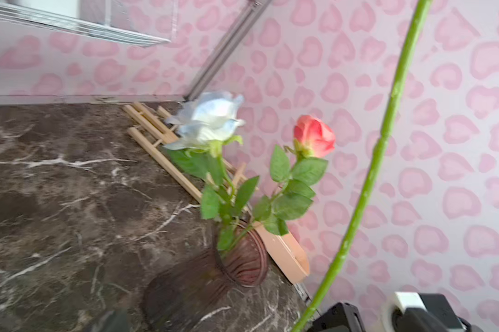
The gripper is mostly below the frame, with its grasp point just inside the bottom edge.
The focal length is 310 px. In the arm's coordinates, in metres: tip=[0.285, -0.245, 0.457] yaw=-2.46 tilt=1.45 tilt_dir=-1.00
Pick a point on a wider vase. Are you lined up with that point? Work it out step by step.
Wider vase: at (183, 293)
Where the gripper would land if lowered straight down: below the picture
Offset right in the picture ≈ 0.134 m
Offset up in the picture ≈ 0.206 m
Picture right, in the arm's axes = (cos(yaw), sin(yaw)) = (cos(-2.46), sin(-2.46)) = (-0.777, -0.630)
Picture up, in the arm's axes = (-sin(yaw), cos(yaw)) = (0.630, -0.777)
Move = offset right × picture right + offset up × picture up = 0.134 × (-0.777, -0.630) + 0.206 × (0.630, -0.777) = (0.026, -0.244) m
Goal = tip + move = (0.285, -0.245) + (0.026, -0.244) = (0.311, -0.489) m
Distance to move = √(0.026² + (-0.244)²) = 0.245 m
Lined up (within 0.02 m)? 0.245 ≥ 0.02, so no
